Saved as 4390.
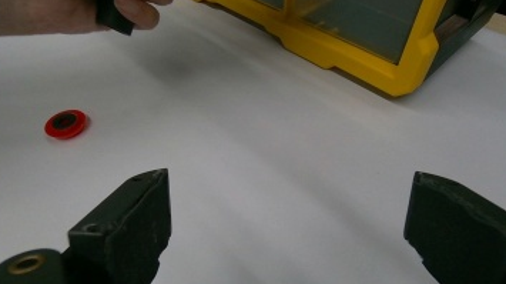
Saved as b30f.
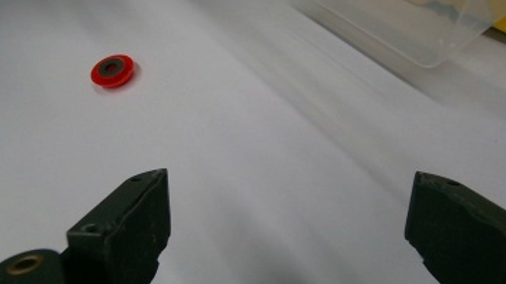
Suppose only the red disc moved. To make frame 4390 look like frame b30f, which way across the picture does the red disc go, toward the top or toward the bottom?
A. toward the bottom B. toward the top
B. toward the top
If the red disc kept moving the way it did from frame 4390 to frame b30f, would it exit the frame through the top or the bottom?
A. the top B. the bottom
A. the top
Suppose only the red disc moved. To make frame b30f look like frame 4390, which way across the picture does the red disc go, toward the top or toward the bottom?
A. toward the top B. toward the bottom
B. toward the bottom
